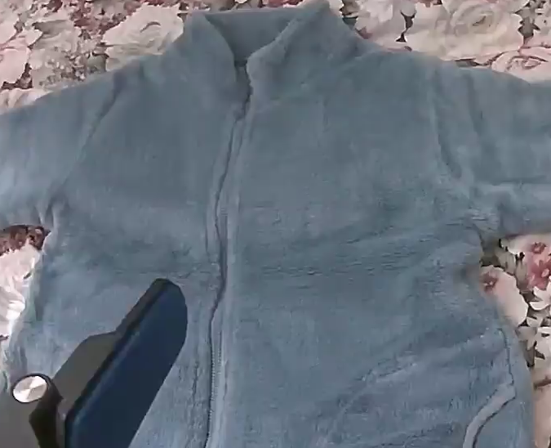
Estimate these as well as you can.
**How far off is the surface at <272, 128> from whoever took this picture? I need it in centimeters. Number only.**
40.8

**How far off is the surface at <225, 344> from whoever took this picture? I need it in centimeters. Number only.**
33.3

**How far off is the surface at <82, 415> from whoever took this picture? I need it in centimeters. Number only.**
7.6

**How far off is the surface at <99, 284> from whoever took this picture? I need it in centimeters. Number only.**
37.8

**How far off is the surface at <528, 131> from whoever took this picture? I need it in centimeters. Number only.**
33.7

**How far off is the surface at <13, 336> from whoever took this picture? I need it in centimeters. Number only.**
36.1

